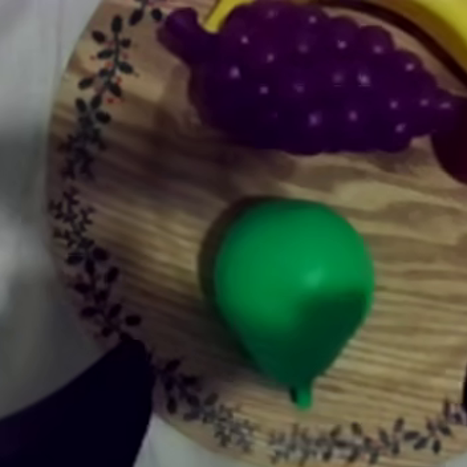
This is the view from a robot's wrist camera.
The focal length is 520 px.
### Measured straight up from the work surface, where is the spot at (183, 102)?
0.0 cm.

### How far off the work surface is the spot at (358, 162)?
0.0 cm.

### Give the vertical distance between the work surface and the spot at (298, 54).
5.3 cm.

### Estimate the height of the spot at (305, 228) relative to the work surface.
5.5 cm.

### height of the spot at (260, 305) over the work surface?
5.4 cm.

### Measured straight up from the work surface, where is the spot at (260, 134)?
3.0 cm.

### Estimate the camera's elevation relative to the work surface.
25.2 cm.

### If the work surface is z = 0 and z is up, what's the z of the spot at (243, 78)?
4.4 cm.

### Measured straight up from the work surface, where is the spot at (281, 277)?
5.8 cm.

